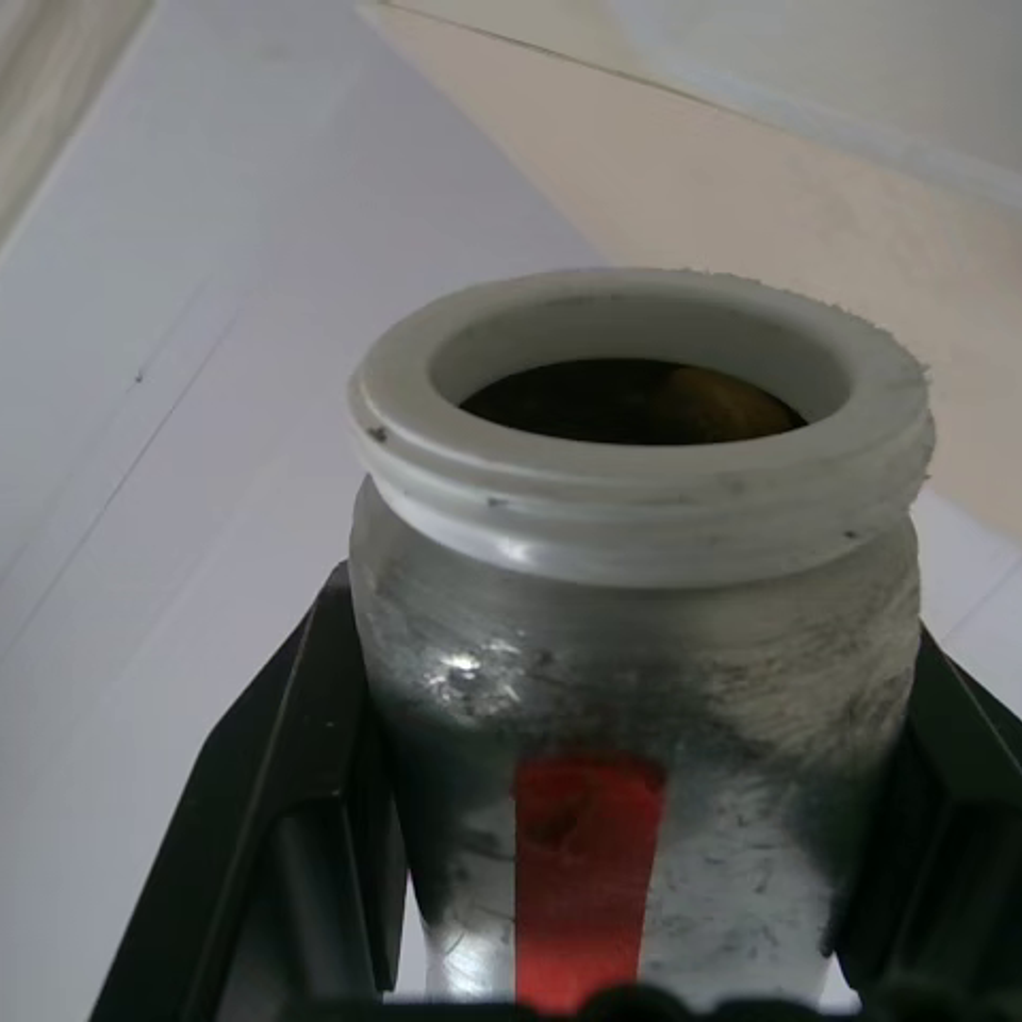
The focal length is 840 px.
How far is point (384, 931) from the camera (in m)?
0.070
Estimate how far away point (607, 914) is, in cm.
6.4
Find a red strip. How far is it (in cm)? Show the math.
Pixel: (590, 942)
Opposite edges: (516, 883), (648, 883)
Size in pixels = 648 − 516 = 132 px
Physical size ≈ 1.0 cm
Distance from the camera = focal length × physical size ÷ size in pixels = 840 × 1.0 ÷ 132 = 6.4 cm
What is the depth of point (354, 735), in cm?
6.3
